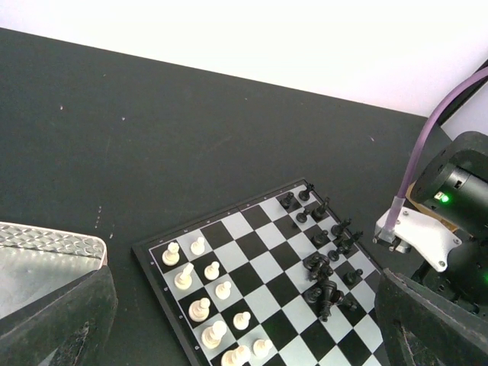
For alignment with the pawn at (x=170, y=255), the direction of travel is left.
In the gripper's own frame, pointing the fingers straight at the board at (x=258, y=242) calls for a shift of 12 mm right and 155 mm down.
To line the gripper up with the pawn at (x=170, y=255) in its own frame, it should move 83 mm left and 134 mm down.
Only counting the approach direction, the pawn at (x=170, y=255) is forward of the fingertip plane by 181 mm.
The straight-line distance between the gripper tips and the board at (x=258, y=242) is 282 mm.
